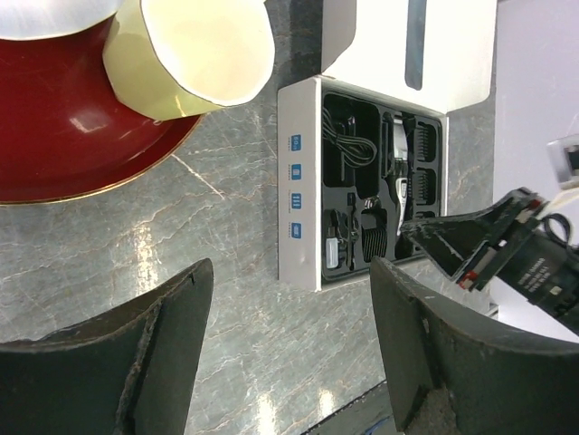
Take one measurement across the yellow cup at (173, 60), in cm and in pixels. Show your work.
Physical size: about 11.0 cm
Opposite edges: (103, 60), (273, 60)
Size in the image = 273 - 103 = 170 px
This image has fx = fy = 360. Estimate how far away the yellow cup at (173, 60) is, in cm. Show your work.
Distance = focal length * physical size / size in the image = 360 * 11.0 / 170 = 23.3 cm
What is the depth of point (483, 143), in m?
0.76
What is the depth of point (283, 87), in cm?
38.0
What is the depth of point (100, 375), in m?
0.06
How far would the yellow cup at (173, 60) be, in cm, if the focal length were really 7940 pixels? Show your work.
Distance = focal length * physical size / size in the image = 7940 * 11.0 / 170 = 513.8 cm
